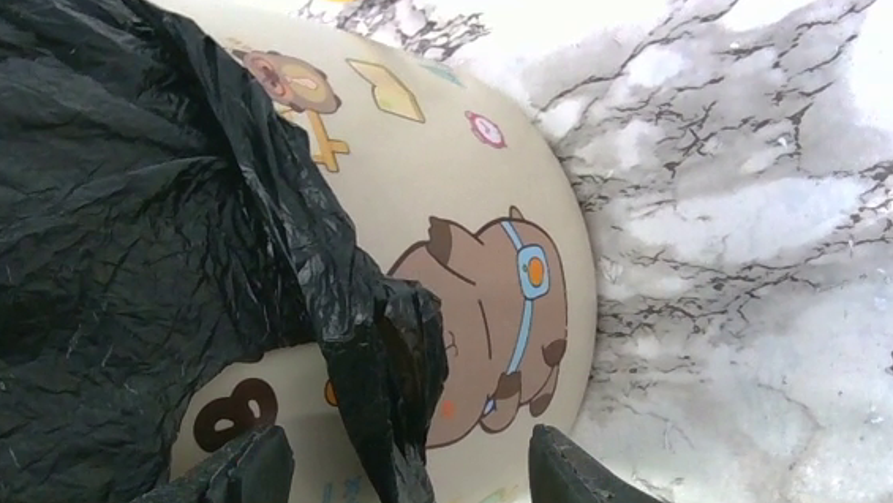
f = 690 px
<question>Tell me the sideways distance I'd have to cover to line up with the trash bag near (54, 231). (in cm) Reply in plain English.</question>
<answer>With respect to the gripper tips, the lateral displacement of the trash bag near (54, 231) is 6.3 cm left.</answer>
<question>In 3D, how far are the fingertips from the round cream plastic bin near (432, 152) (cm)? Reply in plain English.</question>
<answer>Measured from the fingertips, the round cream plastic bin near (432, 152) is 9.0 cm away.</answer>
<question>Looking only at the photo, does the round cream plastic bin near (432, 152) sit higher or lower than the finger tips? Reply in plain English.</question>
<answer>The round cream plastic bin near (432, 152) is higher in the photo.</answer>
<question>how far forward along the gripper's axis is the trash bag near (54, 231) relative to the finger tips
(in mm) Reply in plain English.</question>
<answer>Along the gripper's pointing direction, the trash bag near (54, 231) lies ahead of the fingertips by 15 mm.</answer>
